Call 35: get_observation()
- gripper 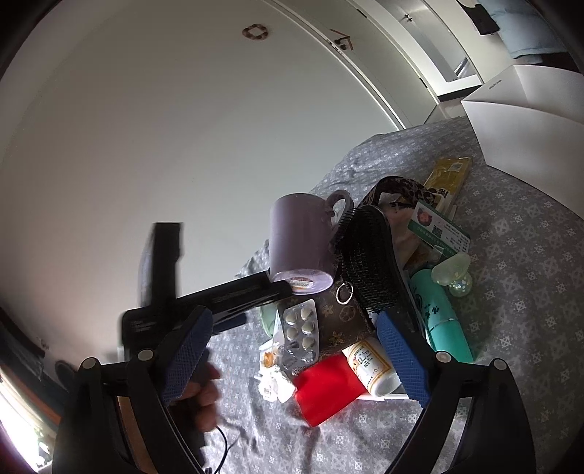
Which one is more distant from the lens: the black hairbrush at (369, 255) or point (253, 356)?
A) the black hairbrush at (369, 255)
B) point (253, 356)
B
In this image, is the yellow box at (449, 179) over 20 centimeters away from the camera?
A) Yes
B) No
A
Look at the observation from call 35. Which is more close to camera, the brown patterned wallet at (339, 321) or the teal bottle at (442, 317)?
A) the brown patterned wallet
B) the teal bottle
B
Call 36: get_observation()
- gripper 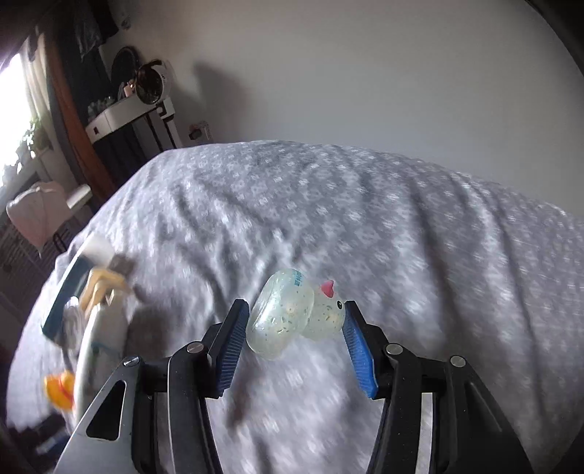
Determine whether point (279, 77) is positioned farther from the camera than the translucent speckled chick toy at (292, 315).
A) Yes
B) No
A
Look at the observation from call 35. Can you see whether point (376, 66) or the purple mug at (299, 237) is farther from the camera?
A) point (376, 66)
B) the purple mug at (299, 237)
A
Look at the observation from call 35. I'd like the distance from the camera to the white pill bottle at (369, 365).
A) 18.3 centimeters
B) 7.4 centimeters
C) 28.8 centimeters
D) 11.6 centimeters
A
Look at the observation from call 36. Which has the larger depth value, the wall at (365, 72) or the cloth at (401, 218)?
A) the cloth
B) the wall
B
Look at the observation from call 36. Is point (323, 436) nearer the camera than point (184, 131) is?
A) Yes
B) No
A
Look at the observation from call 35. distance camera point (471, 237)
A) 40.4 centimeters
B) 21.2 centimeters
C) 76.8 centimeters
B
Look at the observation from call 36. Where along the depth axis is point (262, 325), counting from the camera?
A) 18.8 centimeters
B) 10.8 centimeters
B
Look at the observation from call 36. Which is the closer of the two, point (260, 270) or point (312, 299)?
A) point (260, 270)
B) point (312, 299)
B
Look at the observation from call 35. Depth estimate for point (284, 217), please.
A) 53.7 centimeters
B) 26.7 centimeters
B
